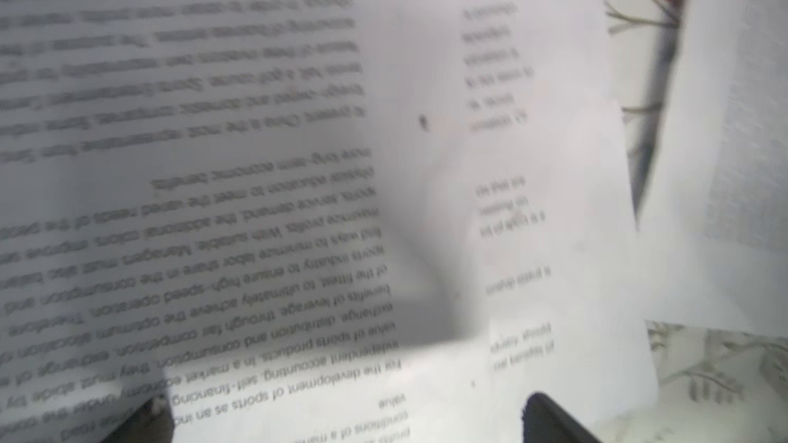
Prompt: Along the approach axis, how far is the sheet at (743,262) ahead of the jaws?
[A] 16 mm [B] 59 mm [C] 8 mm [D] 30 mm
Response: B

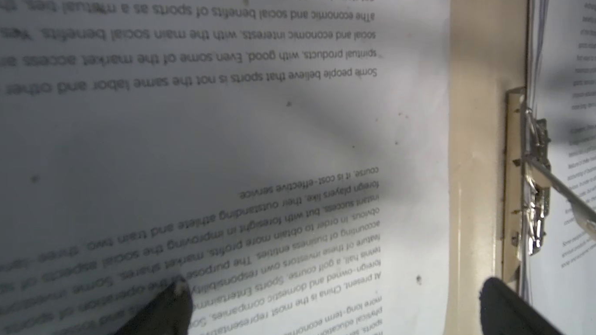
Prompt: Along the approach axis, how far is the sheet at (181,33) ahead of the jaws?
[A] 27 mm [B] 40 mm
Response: A

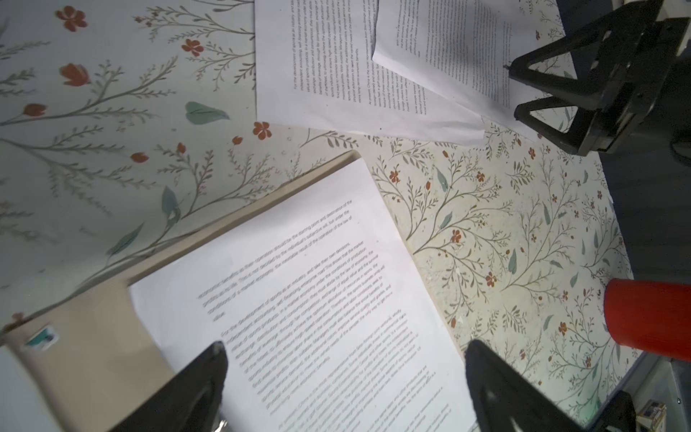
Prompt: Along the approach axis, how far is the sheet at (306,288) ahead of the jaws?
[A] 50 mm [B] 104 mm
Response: B

